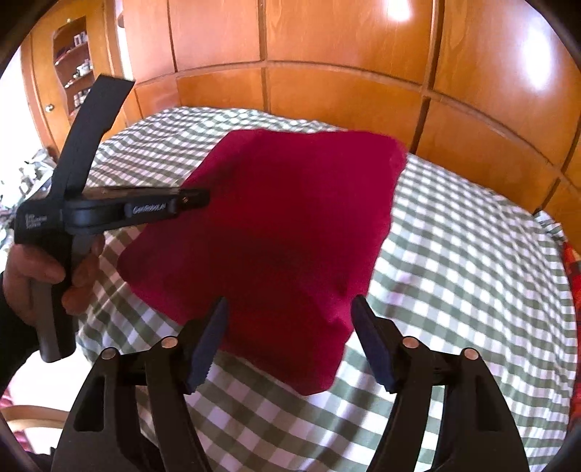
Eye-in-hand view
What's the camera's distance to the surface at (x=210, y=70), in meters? 0.499 m.
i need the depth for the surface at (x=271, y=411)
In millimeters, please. 134 mm.
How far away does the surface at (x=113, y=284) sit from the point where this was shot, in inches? 7.8 in.
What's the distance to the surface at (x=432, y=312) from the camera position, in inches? 7.2 in.
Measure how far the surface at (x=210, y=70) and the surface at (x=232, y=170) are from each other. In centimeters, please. 55.8 cm.
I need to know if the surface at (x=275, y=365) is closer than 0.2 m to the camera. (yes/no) Yes.
